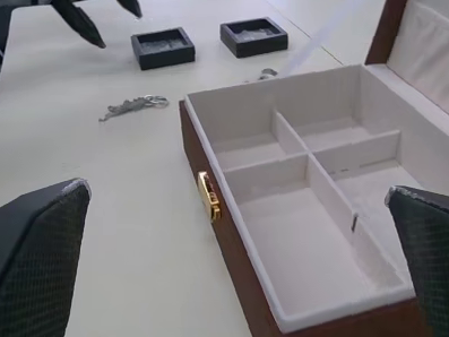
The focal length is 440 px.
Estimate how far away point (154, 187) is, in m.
0.356
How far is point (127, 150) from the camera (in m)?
0.399
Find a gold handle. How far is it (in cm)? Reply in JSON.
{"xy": [205, 188], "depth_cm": 28.0}
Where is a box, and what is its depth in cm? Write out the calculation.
Pixel: (163, 49)
Endpoints: (134, 53), (191, 43)
Size in pixels = sqrt((191 - 134)^2 + (53 - 43)^2) = 58 px
Actual size: about 7.2 cm
Depth = focal length * actual size / size in pixels = 440 * 7.2 / 58 = 54.6 cm
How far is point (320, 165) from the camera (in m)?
0.315
